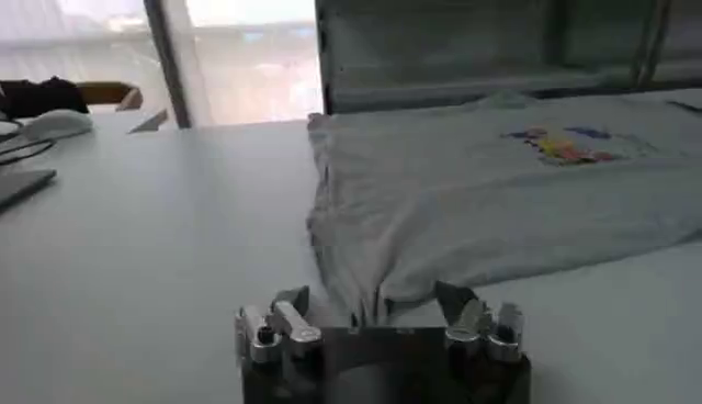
The distance between the lens and the spot at (x=55, y=339) is 8.2 in.
The distance between the lens and the spot at (x=131, y=65) is 65.1 in.
The distance between the lens and the spot at (x=579, y=54) is 54.5 in.
